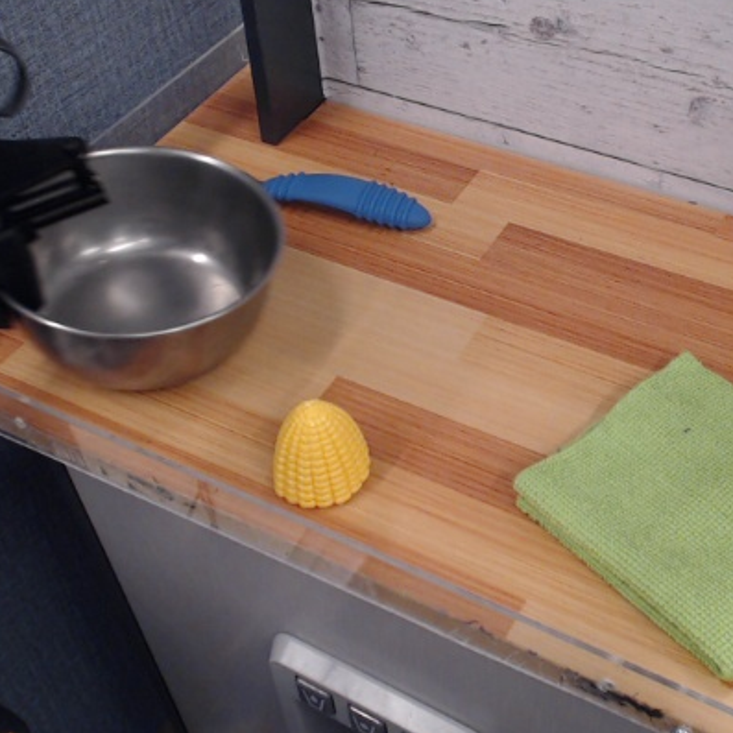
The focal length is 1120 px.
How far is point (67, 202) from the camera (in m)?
0.43
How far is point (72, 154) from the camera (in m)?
0.41
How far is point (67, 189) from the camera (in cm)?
42.8
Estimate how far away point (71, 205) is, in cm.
42.9
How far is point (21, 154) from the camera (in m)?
0.41
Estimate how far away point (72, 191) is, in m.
0.43
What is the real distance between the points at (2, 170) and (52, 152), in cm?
1.9
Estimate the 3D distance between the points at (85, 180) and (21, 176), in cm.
2.5
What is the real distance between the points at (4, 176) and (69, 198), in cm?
2.6
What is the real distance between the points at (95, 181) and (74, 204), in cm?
1.2
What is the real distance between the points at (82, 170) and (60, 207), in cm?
1.7
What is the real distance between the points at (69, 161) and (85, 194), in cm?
2.0
